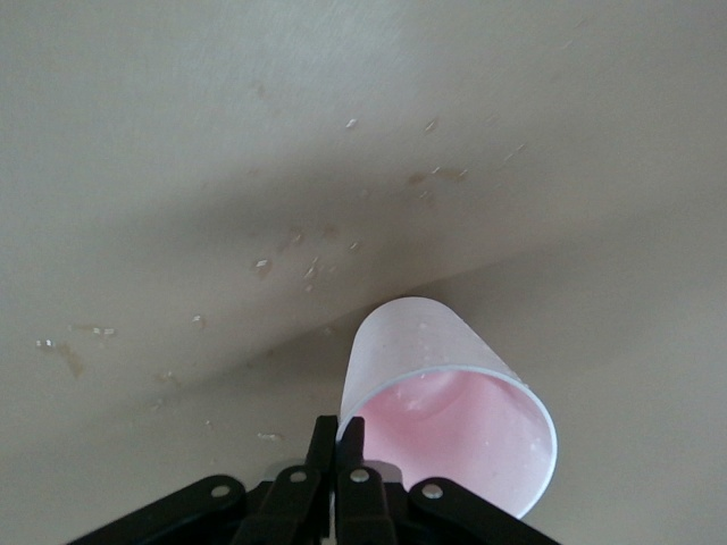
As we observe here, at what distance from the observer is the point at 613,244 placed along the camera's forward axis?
0.222 metres

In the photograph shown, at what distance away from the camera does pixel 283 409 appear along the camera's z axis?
0.232 metres

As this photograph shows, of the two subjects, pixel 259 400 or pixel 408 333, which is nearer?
pixel 408 333

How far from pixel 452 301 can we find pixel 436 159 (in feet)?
0.232

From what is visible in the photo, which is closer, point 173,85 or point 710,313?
point 173,85

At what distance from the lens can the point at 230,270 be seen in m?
0.205

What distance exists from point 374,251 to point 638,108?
0.454 feet

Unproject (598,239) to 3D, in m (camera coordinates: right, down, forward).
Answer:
(0.116, -0.019, 0.220)

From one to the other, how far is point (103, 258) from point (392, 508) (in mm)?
166

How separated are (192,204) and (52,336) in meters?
0.094

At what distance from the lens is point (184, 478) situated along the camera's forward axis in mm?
240

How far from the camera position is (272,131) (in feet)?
0.612

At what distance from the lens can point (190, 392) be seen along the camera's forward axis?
223 mm

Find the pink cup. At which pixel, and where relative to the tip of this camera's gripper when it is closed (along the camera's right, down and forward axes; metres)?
(454, 419), offset (0.053, 0.006, 0.047)

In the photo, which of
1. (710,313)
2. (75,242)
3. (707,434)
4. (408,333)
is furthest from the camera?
(707,434)

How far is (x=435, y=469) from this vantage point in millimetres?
189

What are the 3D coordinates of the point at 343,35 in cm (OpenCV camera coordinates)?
(-1.0, -9.8, 17.8)

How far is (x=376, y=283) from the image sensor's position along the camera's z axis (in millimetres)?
215
